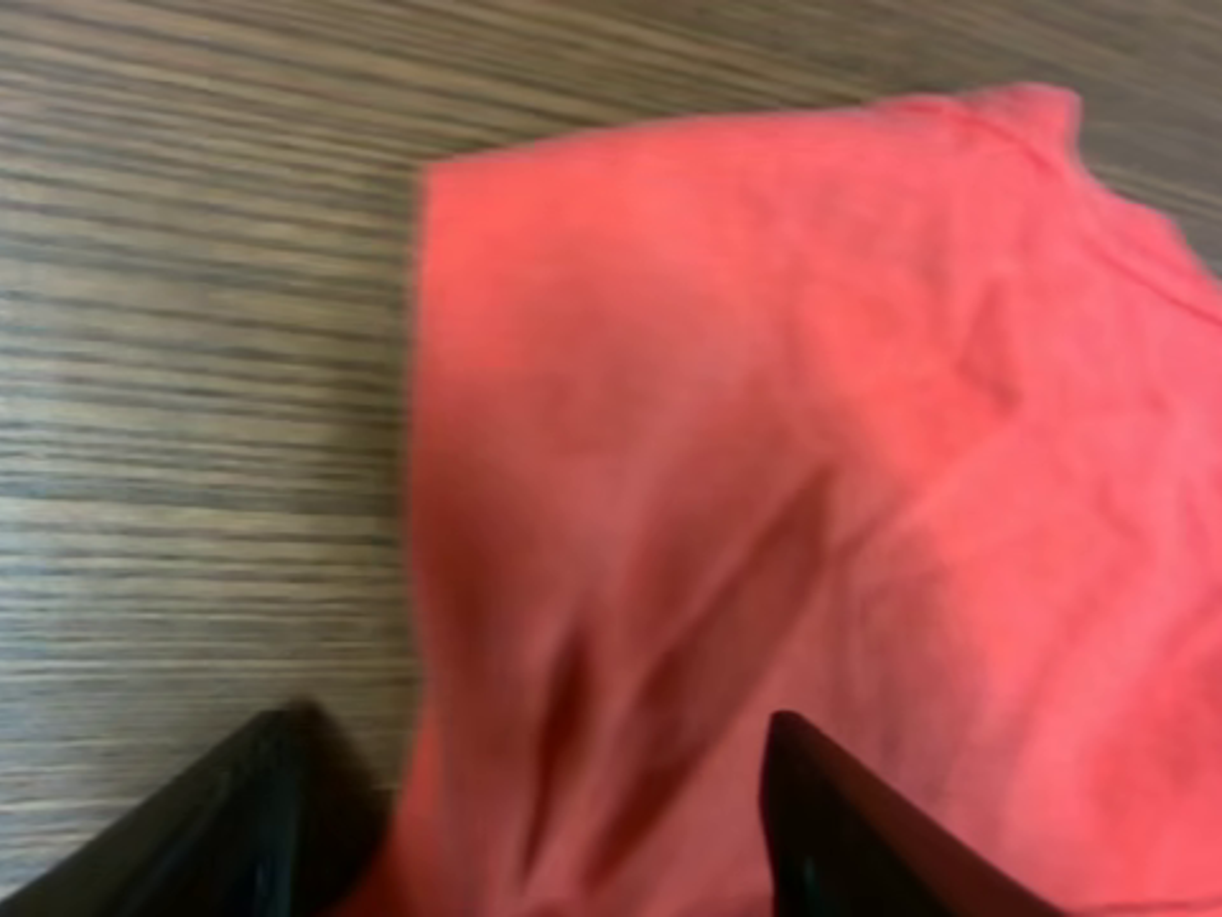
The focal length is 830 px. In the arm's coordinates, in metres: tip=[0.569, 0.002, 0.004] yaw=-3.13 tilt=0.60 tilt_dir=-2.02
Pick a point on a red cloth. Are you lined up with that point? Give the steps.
Red cloth: at (882, 457)
Spot straight below the gripper: (495, 723)
Error right in the picture: about 0.061 m
Error up in the picture: about 0.037 m
Picture right, in the arm's axes = (cos(yaw), sin(yaw)) = (cos(-3.13), sin(-3.13)) = (-1.000, -0.012)
Picture up, in the arm's axes = (-sin(yaw), cos(yaw)) = (0.012, -1.000)
Move = error right * picture right + error up * picture up = 0.061 * (-1.000, -0.012) + 0.037 * (0.012, -1.000) = (-0.061, -0.038) m
Goal = tip + move = (0.569, 0.002) + (-0.061, -0.038) = (0.508, -0.036) m
Length of the move = sqrt((-0.061)^2 + (-0.038)^2) = 0.072 m
Lined up (within 0.02 m)? 0.072 >= 0.02, so no
